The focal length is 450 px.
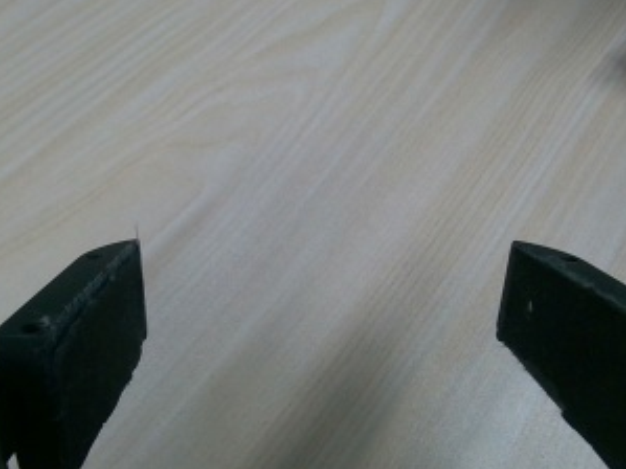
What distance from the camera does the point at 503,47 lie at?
0.198m

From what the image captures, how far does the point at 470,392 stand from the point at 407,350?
21 millimetres

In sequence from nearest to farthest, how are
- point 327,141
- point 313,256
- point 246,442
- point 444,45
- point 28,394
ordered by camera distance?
1. point 28,394
2. point 246,442
3. point 313,256
4. point 327,141
5. point 444,45

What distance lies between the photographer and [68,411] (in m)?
0.063

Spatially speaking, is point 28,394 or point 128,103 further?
point 128,103

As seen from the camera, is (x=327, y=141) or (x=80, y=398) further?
(x=327, y=141)

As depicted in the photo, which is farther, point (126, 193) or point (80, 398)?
point (126, 193)

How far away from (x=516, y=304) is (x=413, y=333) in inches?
1.89

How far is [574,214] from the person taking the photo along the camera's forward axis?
0.162m

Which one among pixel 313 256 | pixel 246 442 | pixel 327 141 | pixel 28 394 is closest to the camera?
pixel 28 394

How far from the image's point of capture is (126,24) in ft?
0.638

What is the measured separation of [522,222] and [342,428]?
0.091 m

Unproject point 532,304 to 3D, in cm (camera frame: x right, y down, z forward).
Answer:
(4.3, 1.4, 9.1)

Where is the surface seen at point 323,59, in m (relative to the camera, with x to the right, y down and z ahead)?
(0.004, -0.073, 0.190)

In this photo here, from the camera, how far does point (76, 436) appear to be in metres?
0.065

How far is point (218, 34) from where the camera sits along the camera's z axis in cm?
19.4

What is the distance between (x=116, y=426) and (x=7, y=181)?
9.8cm

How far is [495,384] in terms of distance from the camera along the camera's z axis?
0.442 feet

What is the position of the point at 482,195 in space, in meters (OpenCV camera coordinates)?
(0.059, -0.014, 0.164)

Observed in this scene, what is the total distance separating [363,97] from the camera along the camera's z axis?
0.181 metres

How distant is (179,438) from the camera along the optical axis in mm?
123

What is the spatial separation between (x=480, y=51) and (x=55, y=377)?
0.198 m

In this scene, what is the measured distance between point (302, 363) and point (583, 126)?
0.460ft
